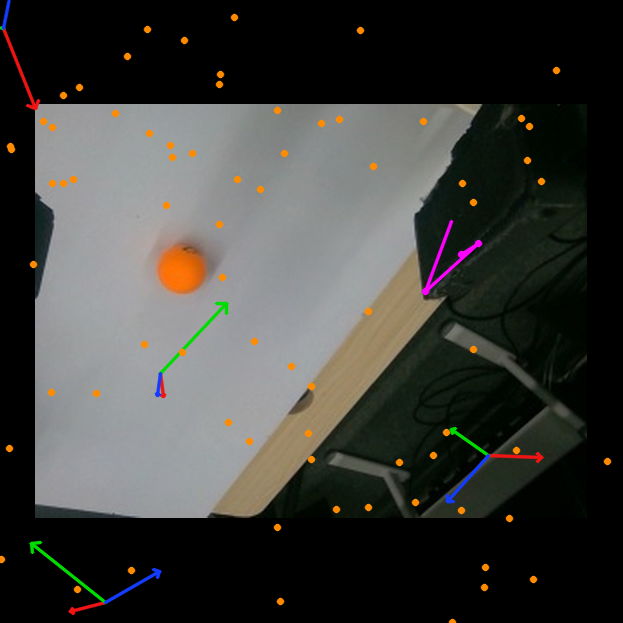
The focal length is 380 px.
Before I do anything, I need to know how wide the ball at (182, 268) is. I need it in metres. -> roughly 0.041m
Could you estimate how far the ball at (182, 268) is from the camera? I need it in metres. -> roughly 0.301m
